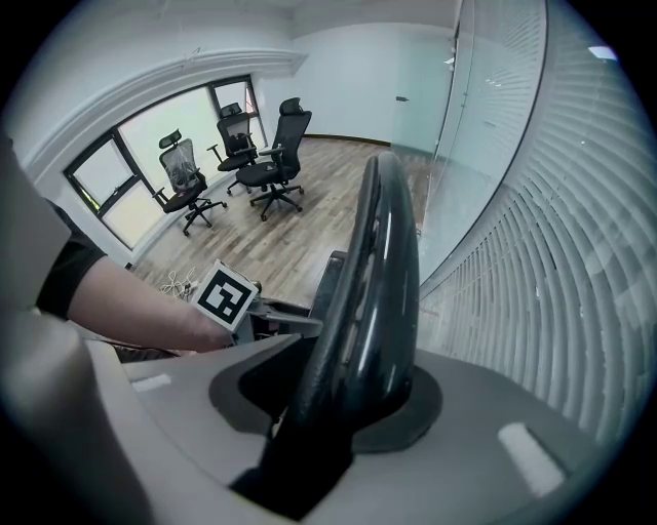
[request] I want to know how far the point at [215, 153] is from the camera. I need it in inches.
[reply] Maybe 68.8 inches.
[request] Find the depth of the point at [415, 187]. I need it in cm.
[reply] The point at [415, 187] sits about 184.0 centimetres away.
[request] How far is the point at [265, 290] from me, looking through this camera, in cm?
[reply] I'd estimate 116.9 centimetres.
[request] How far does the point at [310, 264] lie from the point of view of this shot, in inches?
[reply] It's roughly 50.2 inches from the lens.
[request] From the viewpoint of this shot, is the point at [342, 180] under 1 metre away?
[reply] no
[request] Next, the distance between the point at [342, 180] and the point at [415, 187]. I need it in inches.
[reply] Roughly 40.5 inches in a straight line.
